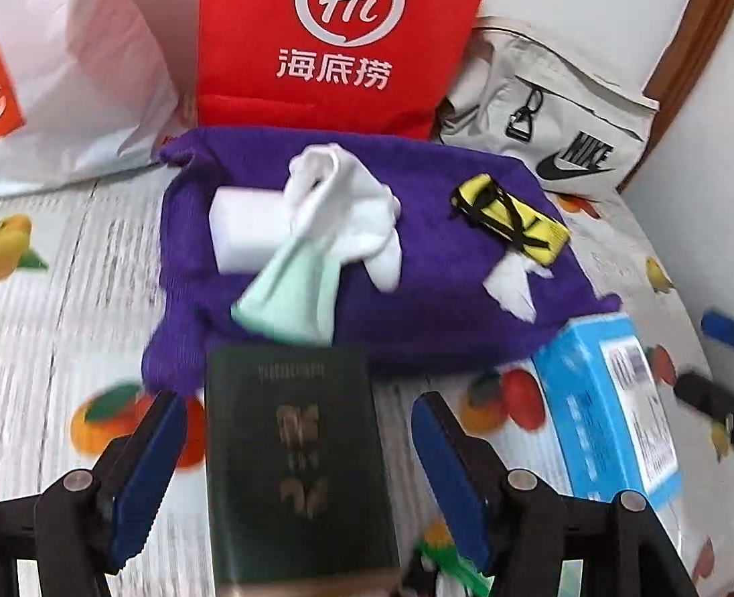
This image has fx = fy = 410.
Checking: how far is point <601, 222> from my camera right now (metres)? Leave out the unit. 0.493
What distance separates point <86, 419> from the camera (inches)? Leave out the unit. 7.4
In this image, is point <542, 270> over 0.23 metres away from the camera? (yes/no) Yes.
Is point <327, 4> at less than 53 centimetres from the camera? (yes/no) Yes.
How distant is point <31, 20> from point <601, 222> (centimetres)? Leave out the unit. 62.3
